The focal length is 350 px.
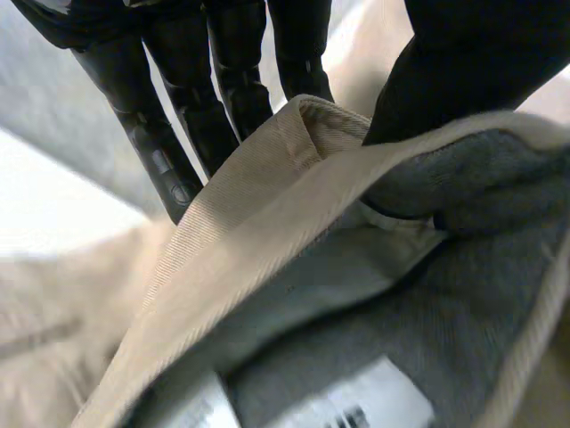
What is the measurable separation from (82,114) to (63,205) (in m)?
0.13

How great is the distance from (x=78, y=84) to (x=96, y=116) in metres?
0.04

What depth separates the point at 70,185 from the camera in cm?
48.2

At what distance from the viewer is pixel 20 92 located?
446 millimetres

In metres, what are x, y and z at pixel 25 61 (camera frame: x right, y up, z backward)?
(-0.328, 0.196, -0.437)

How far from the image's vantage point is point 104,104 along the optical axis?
479 mm

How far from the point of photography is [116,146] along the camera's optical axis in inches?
19.74

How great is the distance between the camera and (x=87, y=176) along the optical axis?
499 millimetres

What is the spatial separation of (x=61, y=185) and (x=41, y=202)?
0.04 m

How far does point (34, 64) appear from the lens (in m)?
0.44

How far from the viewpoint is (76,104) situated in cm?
46.8

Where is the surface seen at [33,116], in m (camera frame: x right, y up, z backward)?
(-0.335, 0.134, -0.459)

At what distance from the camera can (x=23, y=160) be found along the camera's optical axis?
0.46 m

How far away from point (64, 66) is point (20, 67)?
5.0 cm

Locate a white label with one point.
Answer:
[365,401]
